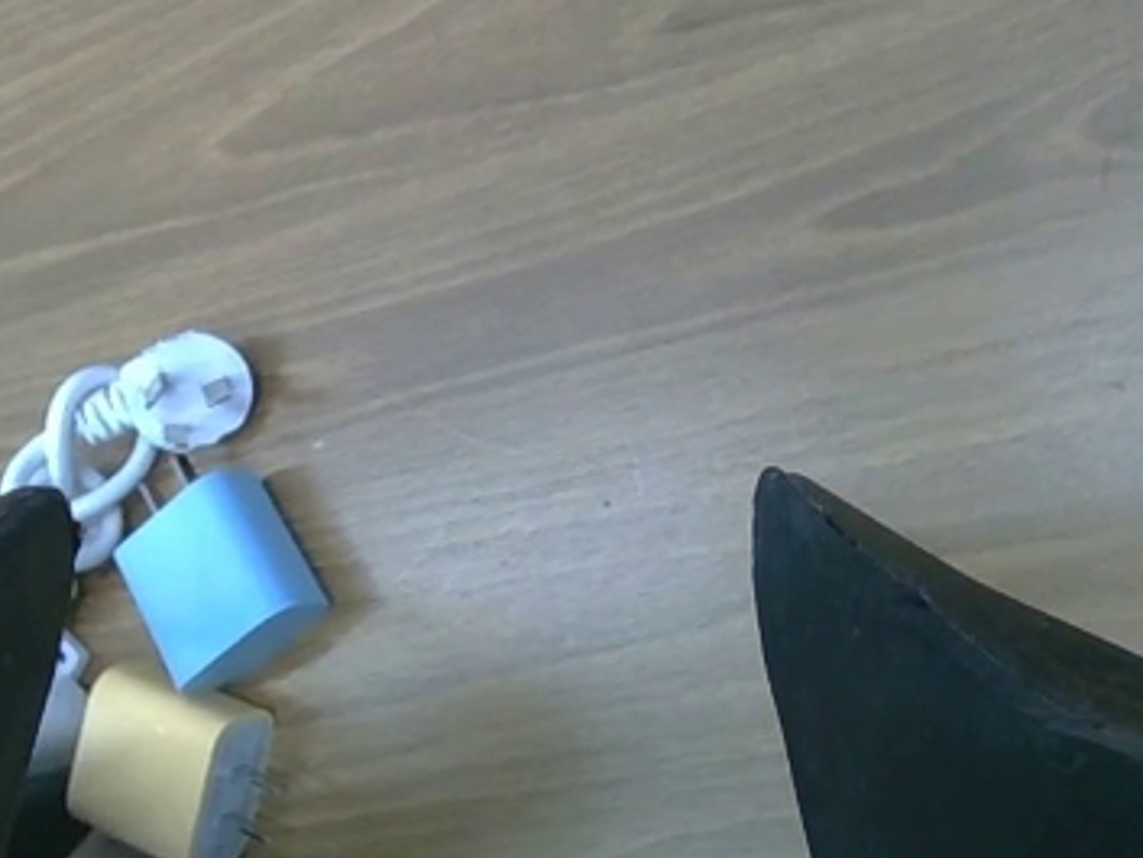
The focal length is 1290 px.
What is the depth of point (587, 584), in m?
0.304
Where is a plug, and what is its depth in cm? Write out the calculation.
Pixel: (169, 768)
Endpoints: (80, 735), (258, 804)
Size in pixels = sqrt((258 - 80)^2 + (804 - 735)^2) = 191 px
True size: about 5.0 cm
Depth = focal length * true size / size in pixels = 1290 * 5.0 / 191 = 33.8 cm
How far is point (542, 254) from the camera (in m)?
0.320
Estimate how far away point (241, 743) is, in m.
0.324
